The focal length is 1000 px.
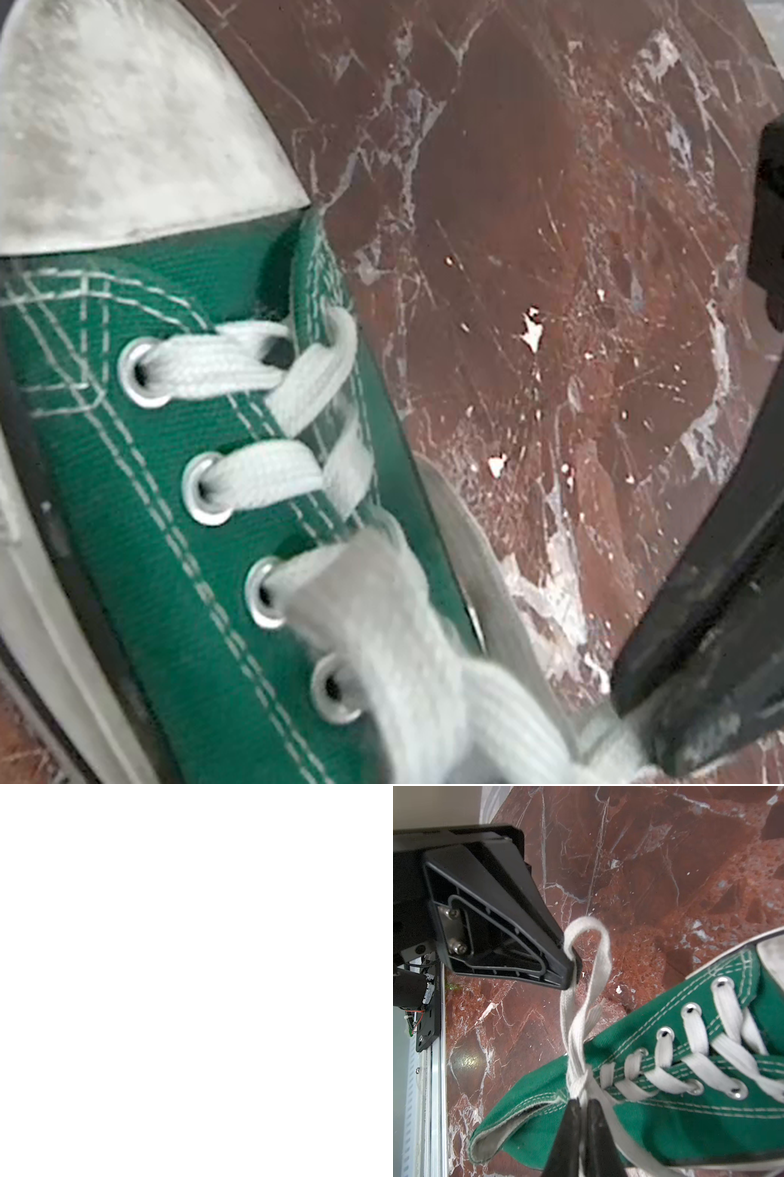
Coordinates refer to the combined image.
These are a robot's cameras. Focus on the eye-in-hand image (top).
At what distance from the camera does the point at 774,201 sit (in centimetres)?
17.5

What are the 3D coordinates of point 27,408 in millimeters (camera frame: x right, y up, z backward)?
(-50, -1, -140)

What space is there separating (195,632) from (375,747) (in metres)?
0.058

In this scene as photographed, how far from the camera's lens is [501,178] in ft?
1.040

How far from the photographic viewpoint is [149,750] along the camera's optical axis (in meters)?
0.145

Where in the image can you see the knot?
(543, 763)

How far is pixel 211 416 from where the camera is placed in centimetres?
15.2

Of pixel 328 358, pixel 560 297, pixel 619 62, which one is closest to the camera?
pixel 328 358

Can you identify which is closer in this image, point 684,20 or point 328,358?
point 328,358

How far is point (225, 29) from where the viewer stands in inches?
9.43

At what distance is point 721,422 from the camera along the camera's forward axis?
1.242 feet

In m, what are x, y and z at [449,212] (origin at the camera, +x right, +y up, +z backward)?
(0.017, 0.050, -0.289)

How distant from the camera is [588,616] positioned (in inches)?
10.93

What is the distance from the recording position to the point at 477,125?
315 millimetres

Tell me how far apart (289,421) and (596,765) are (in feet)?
0.212

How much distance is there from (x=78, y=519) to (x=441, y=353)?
139 millimetres

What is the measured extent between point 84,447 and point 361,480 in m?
0.048
